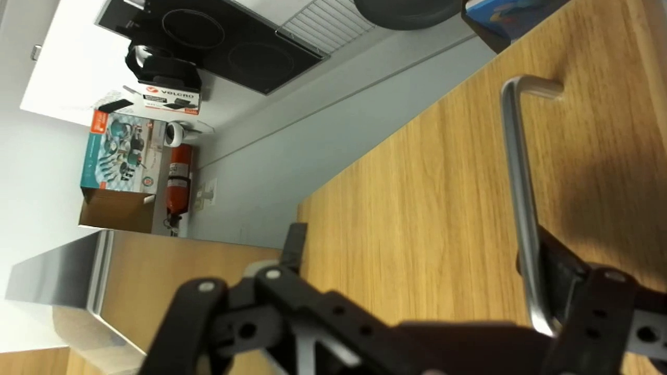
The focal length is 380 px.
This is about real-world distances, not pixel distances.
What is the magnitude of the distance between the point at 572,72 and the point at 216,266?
1.265 ft

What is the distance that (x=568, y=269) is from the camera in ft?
0.409

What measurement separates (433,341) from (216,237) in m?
1.364

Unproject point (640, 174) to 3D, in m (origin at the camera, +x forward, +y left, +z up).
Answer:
(0.141, -0.113, 0.005)

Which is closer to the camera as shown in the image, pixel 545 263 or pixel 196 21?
pixel 545 263

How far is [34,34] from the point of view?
1297 mm

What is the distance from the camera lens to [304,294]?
4.02 inches

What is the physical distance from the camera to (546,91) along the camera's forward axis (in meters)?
0.173

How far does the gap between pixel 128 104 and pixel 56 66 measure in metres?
0.226

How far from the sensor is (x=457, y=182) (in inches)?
9.18

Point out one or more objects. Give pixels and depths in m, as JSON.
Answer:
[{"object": "handle", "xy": [523, 203], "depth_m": 0.148}]

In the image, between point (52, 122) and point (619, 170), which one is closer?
point (619, 170)

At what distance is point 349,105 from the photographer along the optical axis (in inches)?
39.60

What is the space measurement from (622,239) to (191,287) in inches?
6.02

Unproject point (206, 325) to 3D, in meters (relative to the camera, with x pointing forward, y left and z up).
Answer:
(0.094, 0.031, -0.034)

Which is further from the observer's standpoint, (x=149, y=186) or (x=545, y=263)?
(x=149, y=186)

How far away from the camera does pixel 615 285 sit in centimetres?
10.8

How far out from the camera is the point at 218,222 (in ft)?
4.532
